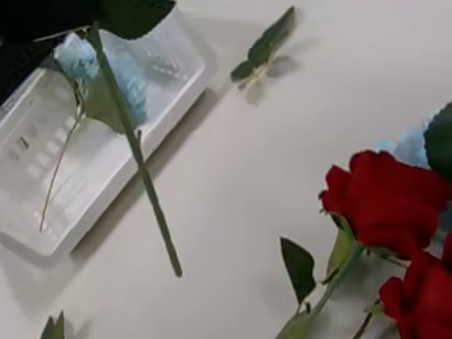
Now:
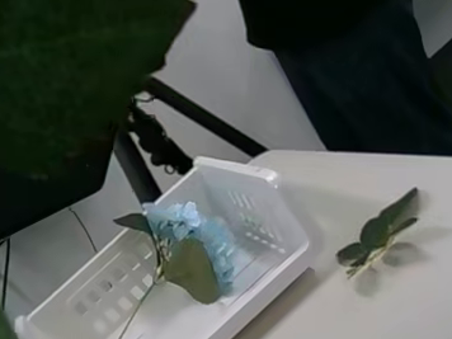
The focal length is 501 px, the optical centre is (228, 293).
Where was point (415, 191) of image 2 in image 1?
[292, 9]
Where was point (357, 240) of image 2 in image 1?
[246, 59]
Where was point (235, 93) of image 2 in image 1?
out of view
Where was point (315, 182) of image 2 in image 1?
[210, 11]
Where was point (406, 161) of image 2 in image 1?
out of view
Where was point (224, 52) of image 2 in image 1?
out of view
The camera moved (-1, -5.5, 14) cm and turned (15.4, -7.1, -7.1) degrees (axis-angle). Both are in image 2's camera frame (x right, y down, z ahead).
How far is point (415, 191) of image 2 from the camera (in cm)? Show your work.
In image 1: (292, 9)
Lens distortion: small
Corrected for the turn = (292, 9) rotated by (-15.4, 7.1, 7.1) degrees = (371, 174)
Shift in x = 371 − 415 = -44 px
Pixels from centre = 371 − 228 = 143 px
Depth = (focal length × move right − pixels from centre × move ahead) ÷ shift = (501 × (-1) − 143 × 14) ÷ (-44) = (-501 − 2002) ÷ (-44) = -2503 ÷ (-44) = 56.9 cm
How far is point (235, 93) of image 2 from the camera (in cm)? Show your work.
In image 1: out of view, so can't triangulate
Estimated depth ≈ 234.6 cm
